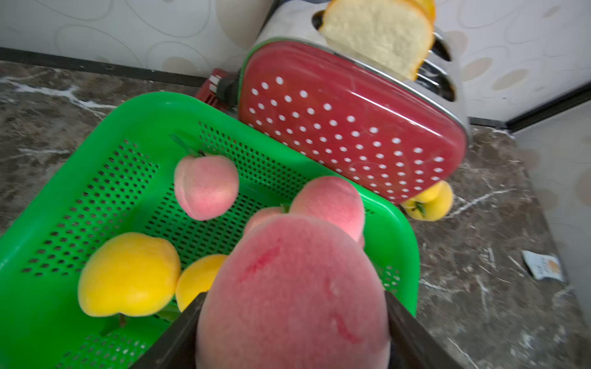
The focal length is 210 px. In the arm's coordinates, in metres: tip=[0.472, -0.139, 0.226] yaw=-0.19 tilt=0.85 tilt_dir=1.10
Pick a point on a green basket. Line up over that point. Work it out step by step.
Green basket: pixel (109, 194)
Spot straight below the gripper: (293, 301)
Offset right in the image ≈ -0.154 m
Offset up in the image ≈ 0.079 m
Image right, in the arm's axes = (cos(yaw), sin(yaw)) = (cos(-0.19), sin(-0.19)) = (0.982, -0.189)
Image up, in the arm's axes = (-sin(yaw), cos(yaw)) = (0.189, 0.982)
Move = offset right × image right + offset up × image up = -0.154 × (0.982, -0.189) + 0.079 × (0.189, 0.982) = (-0.136, 0.107) m
Goal = tip + move = (0.472, -0.139) + (-0.136, 0.107) = (0.336, -0.032) m
Distance to move = √((-0.136)² + 0.107²) = 0.173 m
Lined up before moving (within 0.02 m)? 0.173 ≥ 0.02, so no
